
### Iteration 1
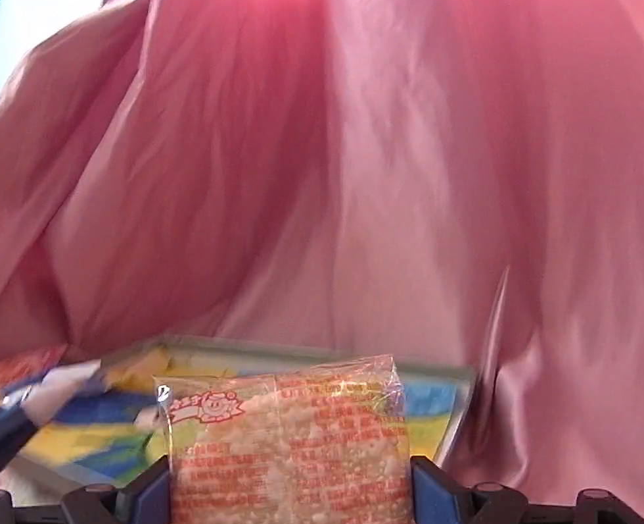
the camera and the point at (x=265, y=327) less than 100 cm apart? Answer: Yep
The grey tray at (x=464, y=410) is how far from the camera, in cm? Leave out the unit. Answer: 35
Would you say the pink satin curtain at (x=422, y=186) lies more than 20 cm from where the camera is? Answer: Yep

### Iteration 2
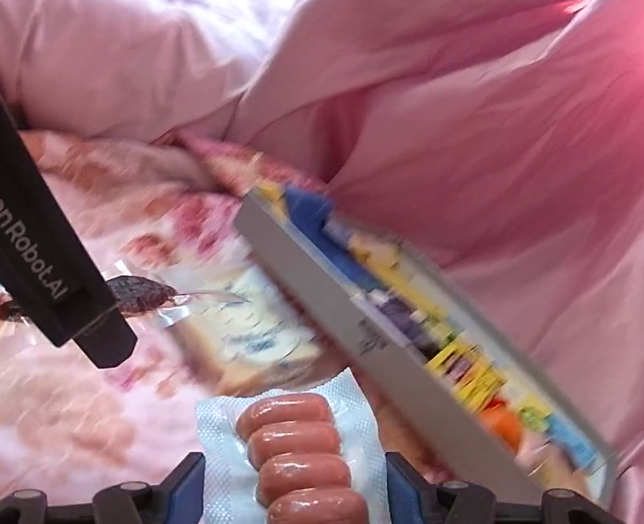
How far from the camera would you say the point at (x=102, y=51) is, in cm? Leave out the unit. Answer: 41
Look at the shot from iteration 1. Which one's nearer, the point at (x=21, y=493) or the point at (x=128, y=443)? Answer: point at (x=21, y=493)
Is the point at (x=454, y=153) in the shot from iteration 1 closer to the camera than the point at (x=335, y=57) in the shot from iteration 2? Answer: Yep
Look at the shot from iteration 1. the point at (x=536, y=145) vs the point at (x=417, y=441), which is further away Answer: point at (x=536, y=145)
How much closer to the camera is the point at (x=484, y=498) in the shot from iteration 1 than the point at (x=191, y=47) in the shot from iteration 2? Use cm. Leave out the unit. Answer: 38
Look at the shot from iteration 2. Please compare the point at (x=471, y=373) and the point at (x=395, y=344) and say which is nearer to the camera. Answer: point at (x=395, y=344)
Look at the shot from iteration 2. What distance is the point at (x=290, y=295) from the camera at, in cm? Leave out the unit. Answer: 36
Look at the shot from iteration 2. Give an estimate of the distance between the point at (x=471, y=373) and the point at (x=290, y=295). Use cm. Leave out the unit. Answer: 14
